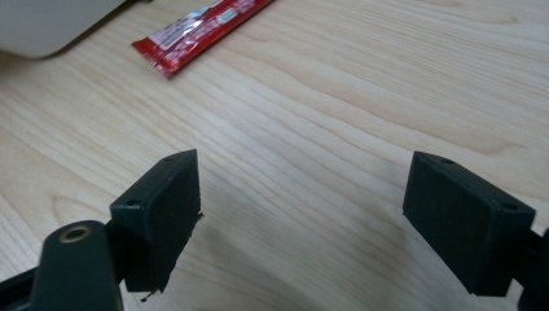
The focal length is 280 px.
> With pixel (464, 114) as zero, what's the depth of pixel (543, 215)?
-2.5 cm
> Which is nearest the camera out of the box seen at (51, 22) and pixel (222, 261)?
pixel (222, 261)
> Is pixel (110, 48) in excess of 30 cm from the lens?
no
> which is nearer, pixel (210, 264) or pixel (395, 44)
pixel (210, 264)
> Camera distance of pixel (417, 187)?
8.6 cm
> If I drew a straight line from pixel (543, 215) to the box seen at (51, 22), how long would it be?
24.6 cm
